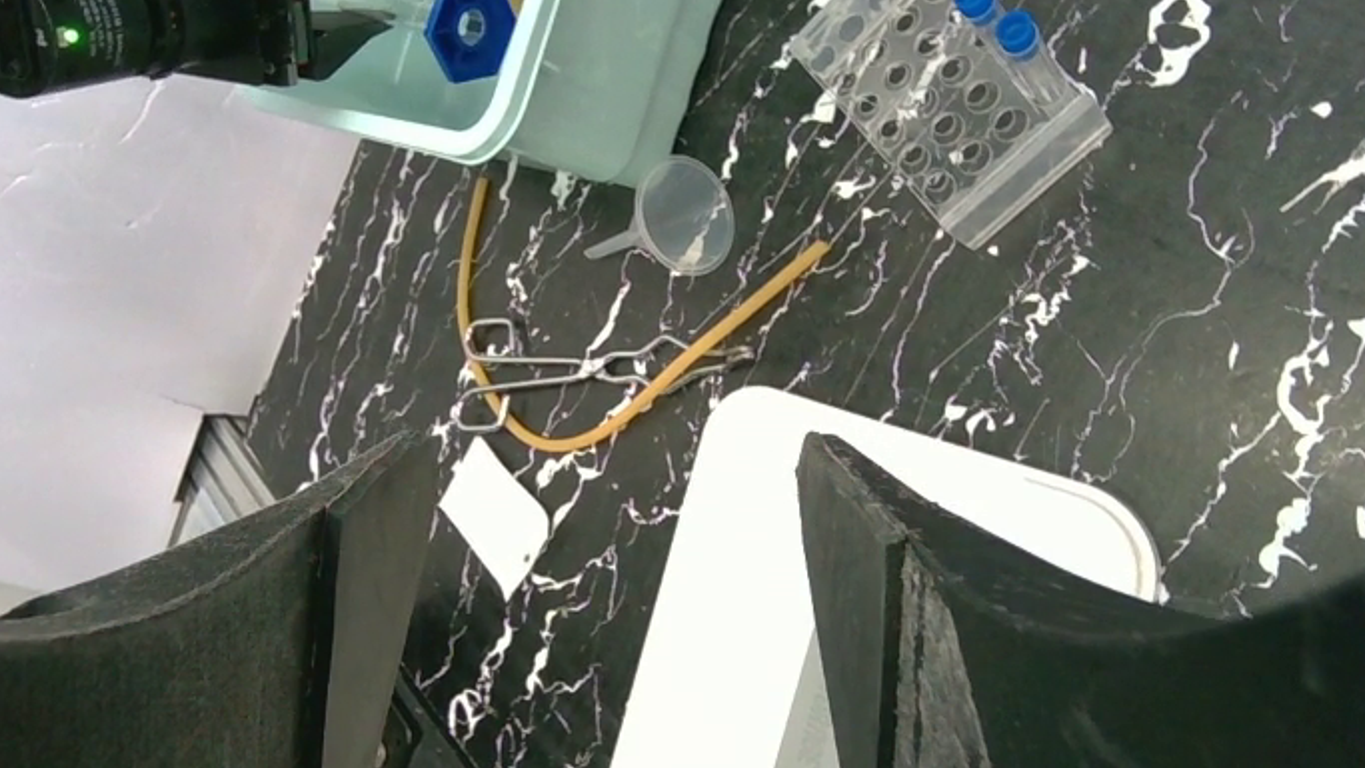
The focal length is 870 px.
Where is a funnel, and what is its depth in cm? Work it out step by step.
Location: (682, 209)
Edge pixels: (635, 202), (715, 267)
Span in the image = √((715 - 635)² + (267 - 202)²) = 103 px
Actual span ≈ 5.9 cm
Depth = focal length × actual span / span in the image = 870 × 5.9 / 103 = 49.8 cm
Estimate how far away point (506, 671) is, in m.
0.538
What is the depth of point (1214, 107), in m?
0.339
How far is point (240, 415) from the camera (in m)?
0.812
